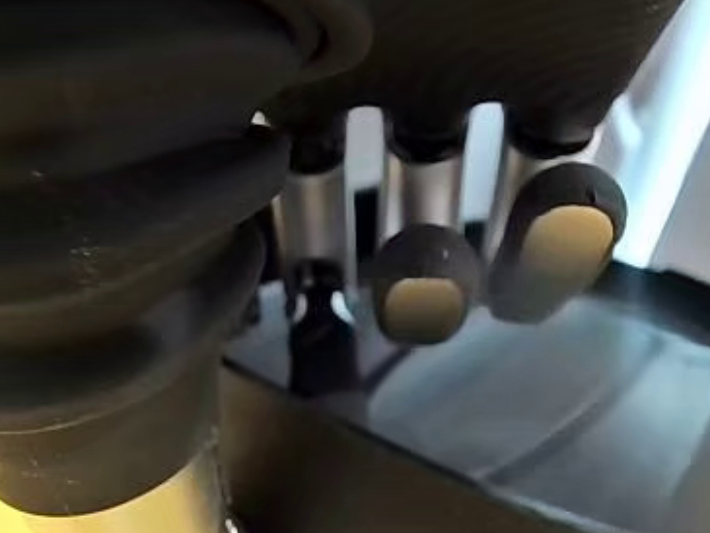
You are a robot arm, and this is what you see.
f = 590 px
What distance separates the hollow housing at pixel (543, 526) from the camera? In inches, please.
Roughly 3.4 in from the viewpoint.
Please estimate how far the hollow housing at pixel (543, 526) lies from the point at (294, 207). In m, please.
Just about 0.076 m.
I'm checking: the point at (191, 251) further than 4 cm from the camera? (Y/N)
Y
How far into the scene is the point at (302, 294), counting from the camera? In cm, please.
About 14.6 cm.
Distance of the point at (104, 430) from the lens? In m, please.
Maybe 0.062 m.
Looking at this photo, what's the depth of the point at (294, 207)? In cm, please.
Depth: 12.3 cm.
